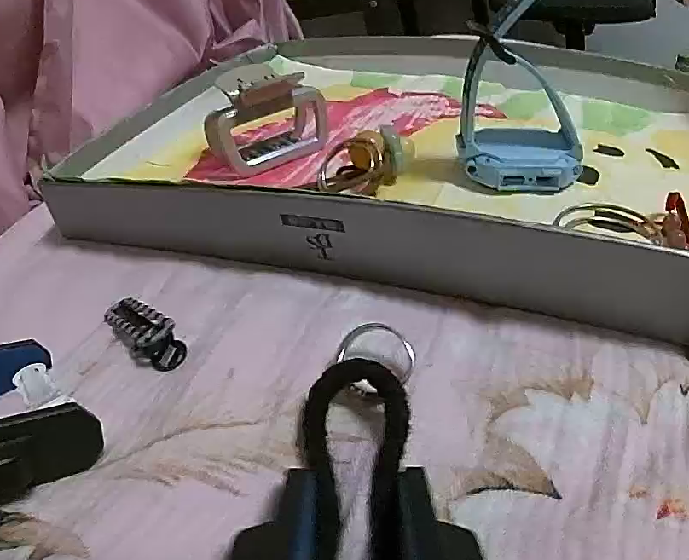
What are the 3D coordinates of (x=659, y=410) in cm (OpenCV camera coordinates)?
(8.5, 3.3, 11.9)

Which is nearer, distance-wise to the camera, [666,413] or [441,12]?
[666,413]

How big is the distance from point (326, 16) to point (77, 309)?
0.948 metres

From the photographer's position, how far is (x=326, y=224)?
0.167m

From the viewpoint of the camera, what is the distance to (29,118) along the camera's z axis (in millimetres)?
536

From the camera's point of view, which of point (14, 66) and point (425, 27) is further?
point (425, 27)

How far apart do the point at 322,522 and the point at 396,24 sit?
1007 mm

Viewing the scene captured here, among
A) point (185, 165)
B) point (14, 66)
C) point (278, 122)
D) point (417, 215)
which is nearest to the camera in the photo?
point (417, 215)

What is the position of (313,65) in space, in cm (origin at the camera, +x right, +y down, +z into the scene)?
(-2.5, -17.2, 39.1)

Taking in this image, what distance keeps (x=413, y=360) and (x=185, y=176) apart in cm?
18.6

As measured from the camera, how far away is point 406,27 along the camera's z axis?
1.959 meters

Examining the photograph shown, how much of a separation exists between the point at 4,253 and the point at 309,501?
0.262 meters

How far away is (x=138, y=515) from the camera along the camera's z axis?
10.3cm

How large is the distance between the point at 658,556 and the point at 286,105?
24.6 cm

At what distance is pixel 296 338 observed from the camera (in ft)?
0.500

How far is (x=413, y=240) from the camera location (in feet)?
0.517

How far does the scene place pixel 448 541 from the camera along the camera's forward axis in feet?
0.276

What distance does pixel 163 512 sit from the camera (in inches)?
4.07

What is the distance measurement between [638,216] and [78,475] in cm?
21.7

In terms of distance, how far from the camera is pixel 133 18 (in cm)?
71.5

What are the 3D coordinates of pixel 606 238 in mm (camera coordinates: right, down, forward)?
(72, -13, 131)

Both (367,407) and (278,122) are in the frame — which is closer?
(367,407)

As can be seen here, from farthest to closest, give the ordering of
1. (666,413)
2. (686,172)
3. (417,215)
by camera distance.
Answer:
(686,172) > (417,215) > (666,413)
